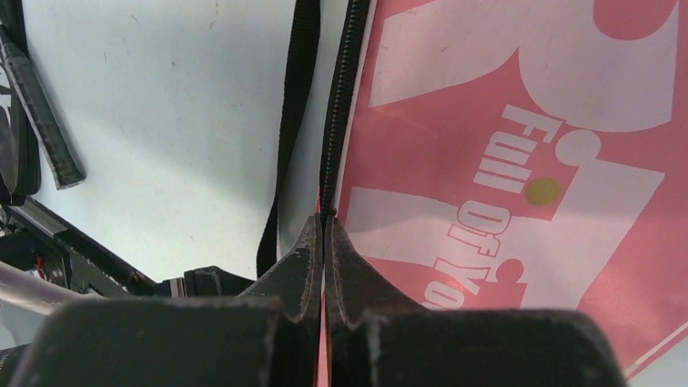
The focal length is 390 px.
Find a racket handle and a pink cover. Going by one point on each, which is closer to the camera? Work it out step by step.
Racket handle: at (68, 175), depth ≈ 45.4 cm
Pink cover: at (524, 202), depth ≈ 19.3 cm
Compare the depths: 19.3 < 45.4
Answer: pink cover
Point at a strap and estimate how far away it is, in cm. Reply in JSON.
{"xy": [304, 35], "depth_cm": 24.6}
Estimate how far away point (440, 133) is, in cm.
20.3
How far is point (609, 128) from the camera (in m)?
0.17
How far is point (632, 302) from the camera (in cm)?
18.4
